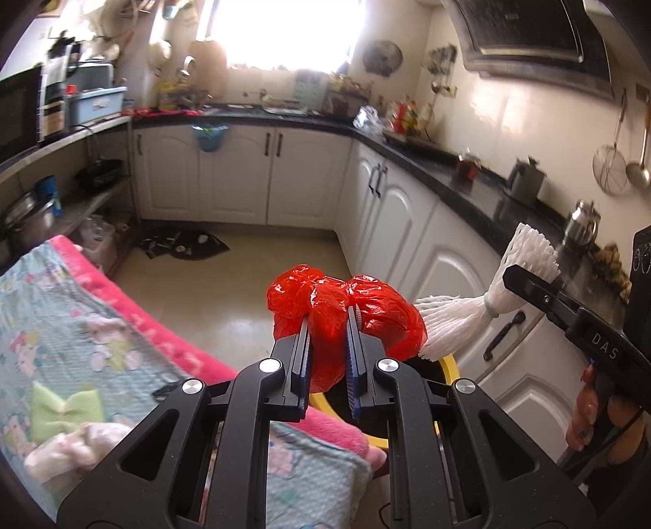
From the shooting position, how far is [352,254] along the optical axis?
1.233 meters

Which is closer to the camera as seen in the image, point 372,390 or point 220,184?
point 372,390

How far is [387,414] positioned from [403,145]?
97.2 cm

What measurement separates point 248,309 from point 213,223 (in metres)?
0.654

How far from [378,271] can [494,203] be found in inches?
20.17

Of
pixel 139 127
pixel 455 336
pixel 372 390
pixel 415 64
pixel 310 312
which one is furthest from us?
pixel 415 64

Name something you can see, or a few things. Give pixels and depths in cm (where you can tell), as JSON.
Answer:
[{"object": "pale plastic bag", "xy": [69, 448]}, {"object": "crumpled red plastic bag", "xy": [326, 301], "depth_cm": 10.5}, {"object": "pink-edged patterned cloth", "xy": [81, 326]}, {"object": "bin", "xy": [450, 366], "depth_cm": 38.1}, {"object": "foam fruit net", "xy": [488, 301]}, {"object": "green scrap", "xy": [65, 411]}]

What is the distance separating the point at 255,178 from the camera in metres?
1.287

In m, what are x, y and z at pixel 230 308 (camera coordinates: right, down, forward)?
(-0.423, 0.219, 1.053)

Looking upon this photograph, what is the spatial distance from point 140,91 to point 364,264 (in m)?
1.741

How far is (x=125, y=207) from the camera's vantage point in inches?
45.39

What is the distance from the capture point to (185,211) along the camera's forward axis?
1.324 meters

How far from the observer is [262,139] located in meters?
1.162

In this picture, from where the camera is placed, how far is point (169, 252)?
122.5 centimetres

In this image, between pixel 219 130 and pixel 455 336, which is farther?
pixel 219 130

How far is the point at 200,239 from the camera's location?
1366 millimetres

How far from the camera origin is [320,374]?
4.24 inches

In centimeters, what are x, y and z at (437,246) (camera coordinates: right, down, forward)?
(28.0, -3.2, 58.0)
